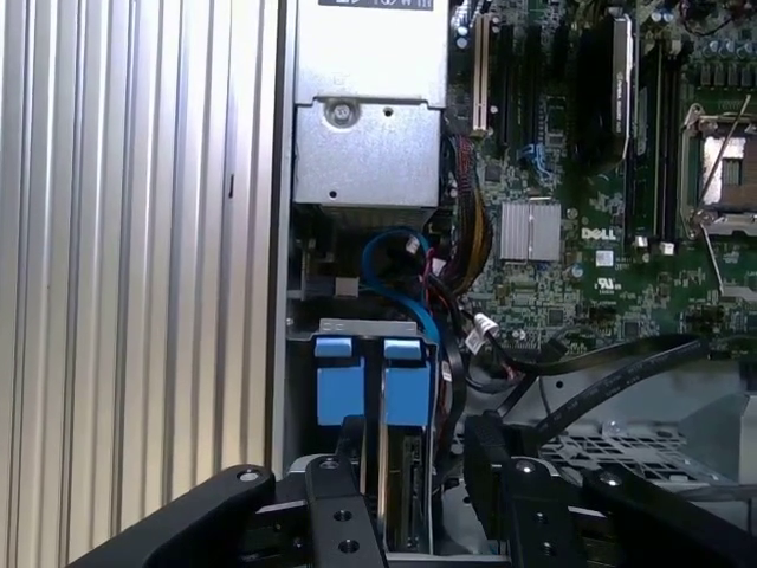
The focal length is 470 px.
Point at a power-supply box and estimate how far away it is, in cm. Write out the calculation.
Pixel: (368, 142)
Endpoints: (296, 112), (440, 114)
Apparent size = sqrt((440 - 296)**2 + (114 - 112)**2) = 144 px
Real size ~ 6.2 cm
Depth = focal length * real size / apparent size = 470 * 6.2 / 144 = 20.2 cm
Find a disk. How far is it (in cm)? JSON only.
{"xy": [408, 498], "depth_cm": 21.9}
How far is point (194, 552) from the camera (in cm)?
8.8
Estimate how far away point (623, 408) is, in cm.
36.5
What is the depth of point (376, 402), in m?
0.22
